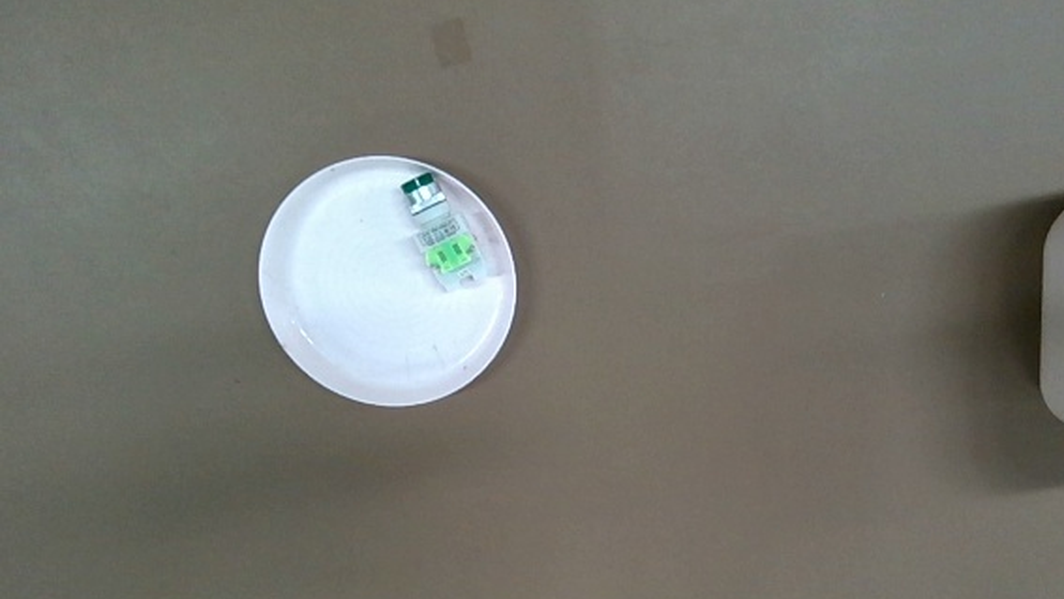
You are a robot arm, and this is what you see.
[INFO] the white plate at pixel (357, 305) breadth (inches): 7
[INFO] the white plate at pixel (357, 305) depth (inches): 22
